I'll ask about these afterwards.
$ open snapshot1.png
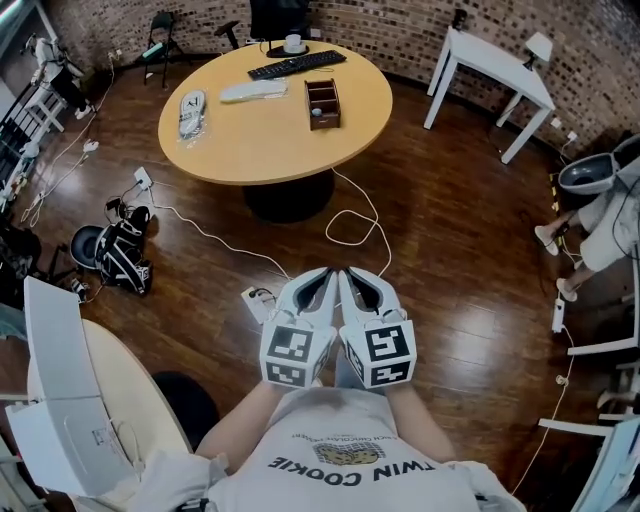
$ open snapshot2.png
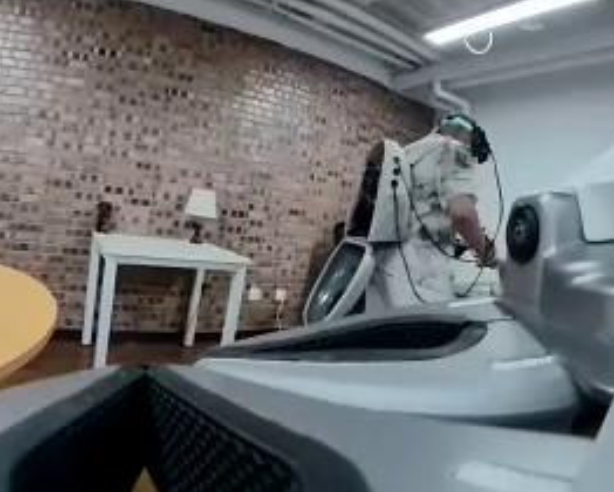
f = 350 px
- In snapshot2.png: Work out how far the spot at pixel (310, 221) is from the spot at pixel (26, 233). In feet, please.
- 7.4 feet
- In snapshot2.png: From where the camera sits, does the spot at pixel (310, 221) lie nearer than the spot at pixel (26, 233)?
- No
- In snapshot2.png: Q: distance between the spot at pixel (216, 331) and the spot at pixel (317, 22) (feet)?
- 8.5 feet
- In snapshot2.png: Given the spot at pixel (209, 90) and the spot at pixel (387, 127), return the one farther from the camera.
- The spot at pixel (387, 127)
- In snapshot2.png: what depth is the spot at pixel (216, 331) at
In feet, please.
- 8.9 feet
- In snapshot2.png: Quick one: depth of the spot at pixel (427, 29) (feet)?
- 11.6 feet
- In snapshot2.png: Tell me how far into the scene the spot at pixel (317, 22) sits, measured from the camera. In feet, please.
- 8.7 feet
